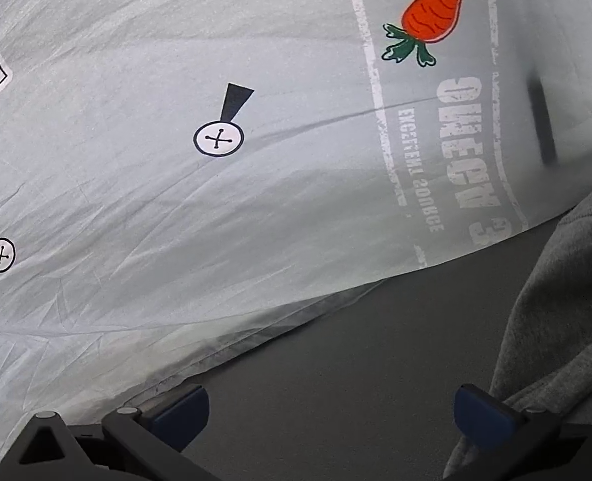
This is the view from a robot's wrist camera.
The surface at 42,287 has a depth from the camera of 22 cm.
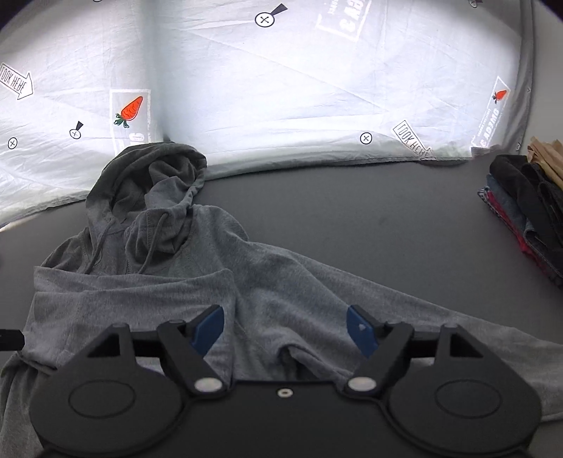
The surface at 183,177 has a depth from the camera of 40 cm.
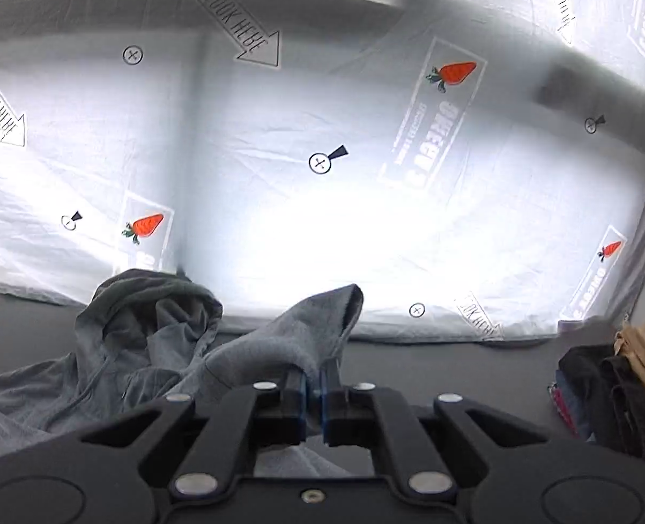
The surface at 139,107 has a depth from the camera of 45 cm.
